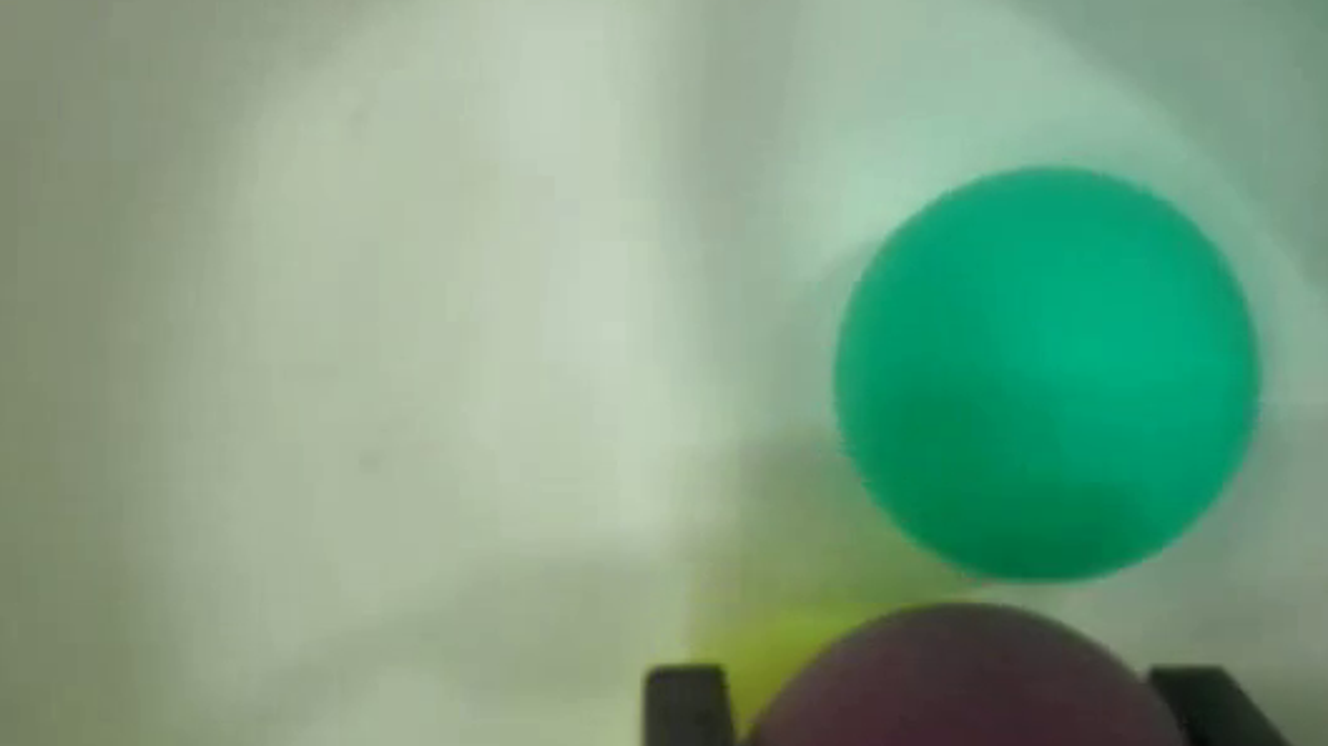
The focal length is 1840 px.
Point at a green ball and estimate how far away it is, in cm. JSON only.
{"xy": [1043, 345], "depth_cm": 18.2}
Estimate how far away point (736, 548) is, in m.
0.21
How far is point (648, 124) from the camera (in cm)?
19.6
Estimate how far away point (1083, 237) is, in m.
0.18
